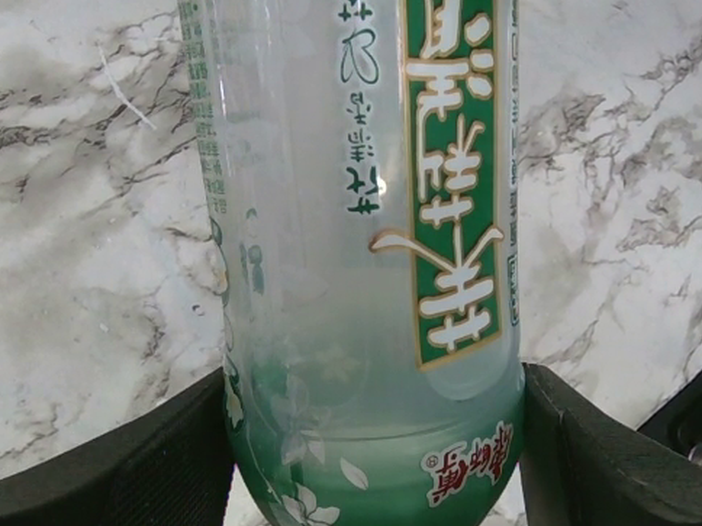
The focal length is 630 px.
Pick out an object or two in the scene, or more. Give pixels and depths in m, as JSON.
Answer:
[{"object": "green label", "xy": [428, 191], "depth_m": 0.097}]

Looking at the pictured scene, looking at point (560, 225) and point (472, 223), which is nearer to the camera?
point (472, 223)

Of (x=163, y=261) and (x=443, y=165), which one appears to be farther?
(x=163, y=261)

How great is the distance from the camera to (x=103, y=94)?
29.0 cm

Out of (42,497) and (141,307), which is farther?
(141,307)

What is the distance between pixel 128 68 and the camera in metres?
0.295

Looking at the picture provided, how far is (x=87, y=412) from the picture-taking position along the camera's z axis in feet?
0.912

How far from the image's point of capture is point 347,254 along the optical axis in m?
0.097

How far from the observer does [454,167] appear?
9.9 cm

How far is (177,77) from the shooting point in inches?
11.94

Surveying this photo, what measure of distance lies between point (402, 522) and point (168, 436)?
42 mm

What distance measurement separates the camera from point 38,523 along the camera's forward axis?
0.064 m

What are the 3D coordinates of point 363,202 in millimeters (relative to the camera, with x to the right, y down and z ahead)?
(2, -9, 95)

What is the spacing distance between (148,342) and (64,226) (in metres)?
0.061

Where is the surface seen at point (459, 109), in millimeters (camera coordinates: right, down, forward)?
(17, -24, 98)

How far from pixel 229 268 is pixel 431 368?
38 millimetres

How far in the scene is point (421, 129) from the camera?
95 millimetres

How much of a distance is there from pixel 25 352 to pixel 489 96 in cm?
24.0
